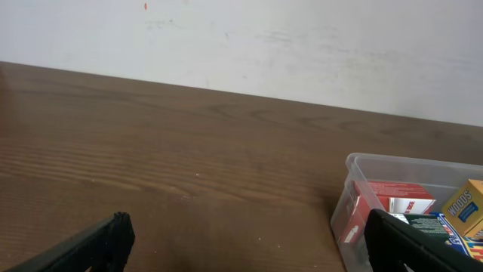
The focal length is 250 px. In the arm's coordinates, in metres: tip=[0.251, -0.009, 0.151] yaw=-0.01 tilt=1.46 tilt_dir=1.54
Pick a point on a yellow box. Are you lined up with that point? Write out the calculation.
Yellow box: at (463, 206)
Spot straight below the gripper: below the picture
Offset right in the picture ≈ 0.278 m
Offset up in the picture ≈ 0.135 m
Picture right, in the arm's axes = (cos(yaw), sin(yaw)) = (cos(-0.01), sin(-0.01)) = (1.000, -0.010)
Picture up, in the arm's axes = (-sin(yaw), cos(yaw)) = (0.010, 1.000)
Move = offset right × picture right + offset up × picture up = 0.278 × (1.000, -0.010) + 0.135 × (0.010, 1.000) = (0.279, 0.132) m
Goal = tip + move = (0.251, -0.009) + (0.279, 0.132) = (0.530, 0.123) m
Length of the move = √(0.279² + 0.132²) = 0.309 m
Lined up (within 0.02 m)? 0.309 ≥ 0.02, so no
